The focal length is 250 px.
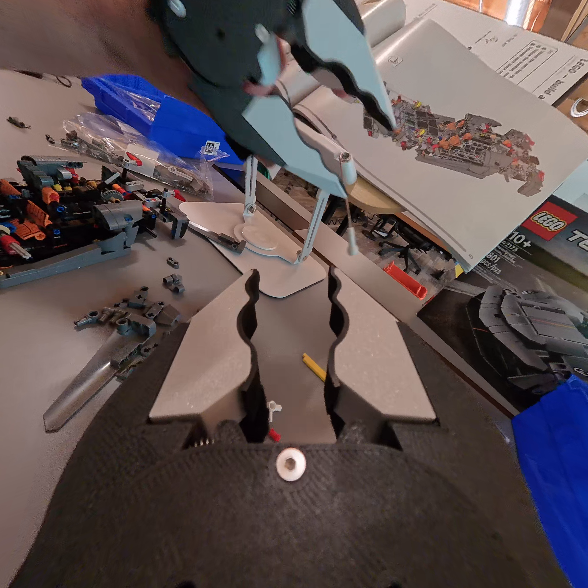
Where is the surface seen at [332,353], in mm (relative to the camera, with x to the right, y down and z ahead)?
(12, 19, 80)

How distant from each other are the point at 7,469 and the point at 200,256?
9.41 inches

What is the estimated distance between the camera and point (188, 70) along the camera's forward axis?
0.153 metres

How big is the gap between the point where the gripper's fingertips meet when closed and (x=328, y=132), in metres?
0.189

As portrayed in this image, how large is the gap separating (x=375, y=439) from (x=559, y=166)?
32.9 centimetres

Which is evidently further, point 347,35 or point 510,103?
point 510,103

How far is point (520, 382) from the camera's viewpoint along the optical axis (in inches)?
15.49

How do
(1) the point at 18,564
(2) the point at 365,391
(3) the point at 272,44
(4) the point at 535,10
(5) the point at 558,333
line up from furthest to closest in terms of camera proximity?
(4) the point at 535,10 → (5) the point at 558,333 → (3) the point at 272,44 → (1) the point at 18,564 → (2) the point at 365,391

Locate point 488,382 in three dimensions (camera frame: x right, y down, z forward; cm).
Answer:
(33.3, 15.2, 42.3)

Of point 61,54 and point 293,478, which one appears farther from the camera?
point 61,54

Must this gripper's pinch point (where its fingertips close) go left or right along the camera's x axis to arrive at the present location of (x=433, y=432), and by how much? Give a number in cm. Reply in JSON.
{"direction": "right", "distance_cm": 3.3}

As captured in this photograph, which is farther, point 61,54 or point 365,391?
point 61,54

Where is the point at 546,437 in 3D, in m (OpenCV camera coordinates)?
(0.303, 0.172, 0.296)

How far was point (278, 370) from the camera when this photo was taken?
244mm

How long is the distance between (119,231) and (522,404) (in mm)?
607

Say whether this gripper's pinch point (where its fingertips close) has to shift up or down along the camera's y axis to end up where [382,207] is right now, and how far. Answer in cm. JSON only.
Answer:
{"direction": "up", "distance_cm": 6.9}

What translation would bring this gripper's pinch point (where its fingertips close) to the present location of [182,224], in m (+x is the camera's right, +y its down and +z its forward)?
(-0.141, -0.072, 0.157)

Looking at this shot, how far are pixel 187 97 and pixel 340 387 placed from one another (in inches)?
8.17

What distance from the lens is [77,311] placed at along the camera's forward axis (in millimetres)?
196

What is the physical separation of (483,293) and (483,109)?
0.899ft

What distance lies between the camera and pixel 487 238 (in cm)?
22.0

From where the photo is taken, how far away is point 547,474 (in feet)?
0.866

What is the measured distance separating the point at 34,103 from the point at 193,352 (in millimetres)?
603

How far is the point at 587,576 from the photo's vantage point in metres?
0.184

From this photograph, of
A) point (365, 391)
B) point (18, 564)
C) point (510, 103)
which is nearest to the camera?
point (365, 391)

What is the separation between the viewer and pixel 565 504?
0.230 metres

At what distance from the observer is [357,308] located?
9.9cm
